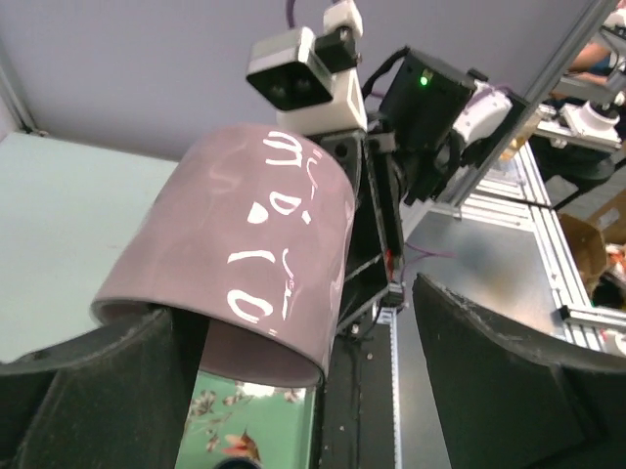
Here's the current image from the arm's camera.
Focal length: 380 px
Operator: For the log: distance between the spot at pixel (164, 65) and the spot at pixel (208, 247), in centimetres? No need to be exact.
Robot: About 76 centimetres.
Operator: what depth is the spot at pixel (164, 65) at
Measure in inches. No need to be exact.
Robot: Depth: 29 inches.
